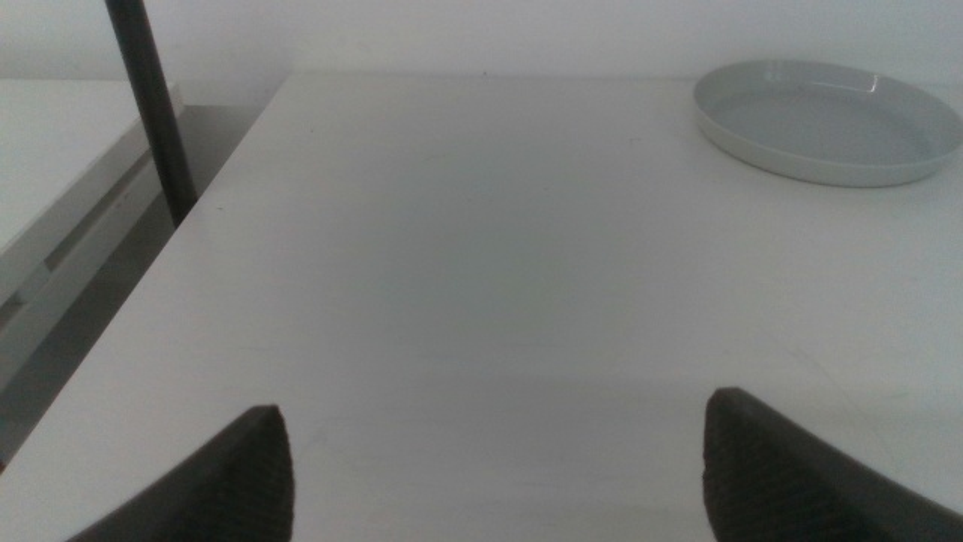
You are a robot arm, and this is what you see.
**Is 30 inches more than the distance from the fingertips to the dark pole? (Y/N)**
Y.

